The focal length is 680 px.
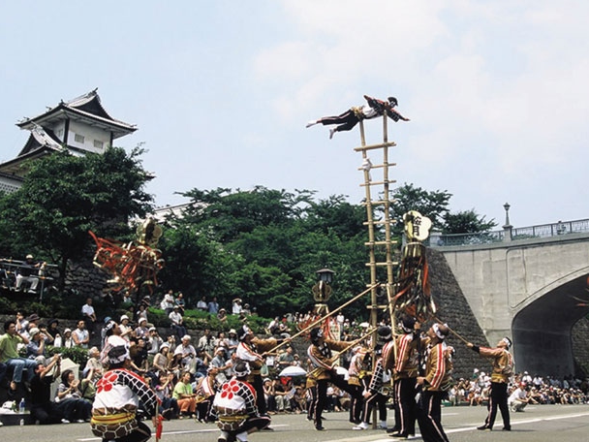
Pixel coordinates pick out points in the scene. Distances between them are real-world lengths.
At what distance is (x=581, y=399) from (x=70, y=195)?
28.6m

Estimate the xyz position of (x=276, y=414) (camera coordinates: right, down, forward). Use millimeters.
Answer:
(-508, 5477, 19114)

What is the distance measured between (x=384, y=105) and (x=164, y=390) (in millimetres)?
8116

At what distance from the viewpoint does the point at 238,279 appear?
34759mm

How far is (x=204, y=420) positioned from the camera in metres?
14.7

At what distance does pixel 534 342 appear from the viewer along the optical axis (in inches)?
1598

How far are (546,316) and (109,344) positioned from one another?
122ft

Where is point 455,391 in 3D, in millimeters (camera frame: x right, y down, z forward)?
(7037, 7418, 29367)

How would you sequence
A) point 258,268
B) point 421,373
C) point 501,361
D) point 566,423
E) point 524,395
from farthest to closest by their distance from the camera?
point 258,268 → point 524,395 → point 566,423 → point 501,361 → point 421,373

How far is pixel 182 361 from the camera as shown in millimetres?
17474

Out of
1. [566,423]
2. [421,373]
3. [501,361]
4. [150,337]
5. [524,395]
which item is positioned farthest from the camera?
[524,395]

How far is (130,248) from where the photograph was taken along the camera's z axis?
14246mm

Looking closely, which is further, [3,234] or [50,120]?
[50,120]

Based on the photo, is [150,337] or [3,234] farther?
[3,234]

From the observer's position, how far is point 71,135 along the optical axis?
38.8 meters

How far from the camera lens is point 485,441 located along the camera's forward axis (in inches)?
408

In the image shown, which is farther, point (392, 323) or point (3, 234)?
point (3, 234)

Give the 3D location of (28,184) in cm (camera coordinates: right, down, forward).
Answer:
(-992, -135, 2530)

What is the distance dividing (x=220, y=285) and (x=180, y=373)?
49.3 feet

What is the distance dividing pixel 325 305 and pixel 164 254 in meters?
16.9

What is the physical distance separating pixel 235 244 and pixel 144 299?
709 inches

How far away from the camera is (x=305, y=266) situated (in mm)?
38732

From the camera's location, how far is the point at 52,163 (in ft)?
84.5
